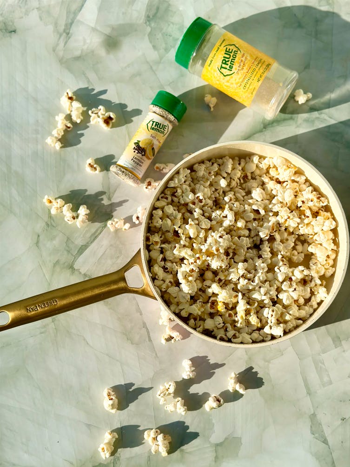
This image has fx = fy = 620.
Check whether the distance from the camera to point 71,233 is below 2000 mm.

yes

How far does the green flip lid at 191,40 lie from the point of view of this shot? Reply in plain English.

Depth: 746 mm.

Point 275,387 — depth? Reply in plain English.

Maybe 796 mm.

